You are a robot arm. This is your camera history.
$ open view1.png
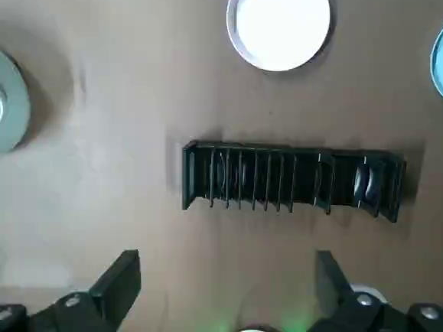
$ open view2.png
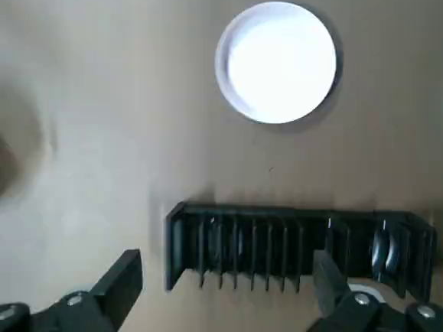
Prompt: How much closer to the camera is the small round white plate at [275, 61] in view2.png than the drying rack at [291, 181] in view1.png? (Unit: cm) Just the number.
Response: 8.8

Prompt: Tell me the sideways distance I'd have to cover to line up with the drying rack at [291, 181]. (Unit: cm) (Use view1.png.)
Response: right: 9.4

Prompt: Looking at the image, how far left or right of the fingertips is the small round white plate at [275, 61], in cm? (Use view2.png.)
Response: right: 5.6

